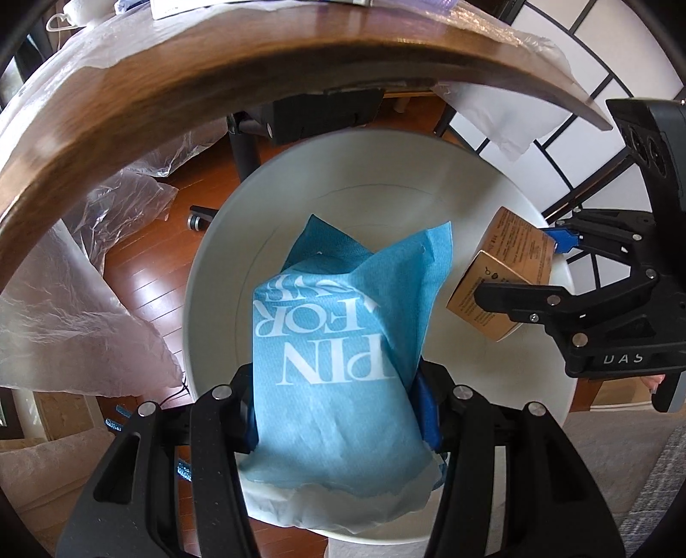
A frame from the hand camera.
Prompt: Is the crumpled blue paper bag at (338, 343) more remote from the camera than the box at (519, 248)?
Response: no

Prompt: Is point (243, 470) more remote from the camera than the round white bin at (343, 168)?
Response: no

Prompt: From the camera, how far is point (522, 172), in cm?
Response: 91.0 cm or so.

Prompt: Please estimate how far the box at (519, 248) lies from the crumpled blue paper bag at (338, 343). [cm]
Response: roughly 11.1 cm

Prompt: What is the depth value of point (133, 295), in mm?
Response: The depth is 754 mm.

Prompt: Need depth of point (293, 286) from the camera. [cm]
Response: Point (293, 286) sits about 9.6 cm away.

